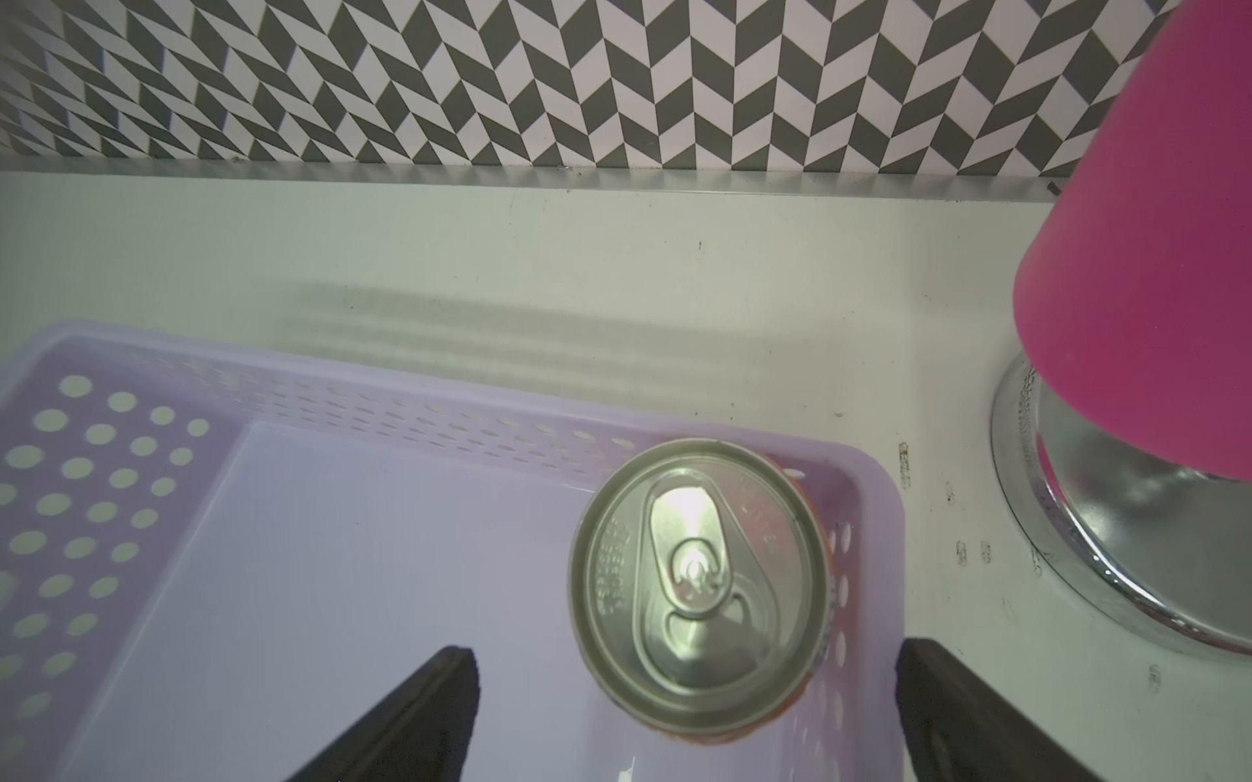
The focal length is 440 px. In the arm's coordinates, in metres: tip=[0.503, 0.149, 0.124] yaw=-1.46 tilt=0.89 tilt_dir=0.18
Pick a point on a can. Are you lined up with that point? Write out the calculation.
Can: pixel (700, 582)
Going straight down, the gripper lands at: (679, 661)
Error right in the picture: about 0.005 m
Error up in the picture: about 0.015 m
Picture right, in the arm's axes = (cos(yaw), sin(yaw)) = (cos(-1.46), sin(-1.46)) = (0.111, -0.994)
Picture up, in the arm's axes = (-sin(yaw), cos(yaw)) = (0.994, 0.111)
Move = error right * picture right + error up * picture up = 0.005 * (0.111, -0.994) + 0.015 * (0.994, 0.111) = (0.015, -0.003) m
Goal = tip + move = (0.503, 0.149) + (0.015, -0.003) = (0.518, 0.146) m
Distance to move = sqrt(0.015^2 + (-0.003)^2) = 0.015 m
Lined up (within 0.02 m)? 0.015 < 0.02, so yes
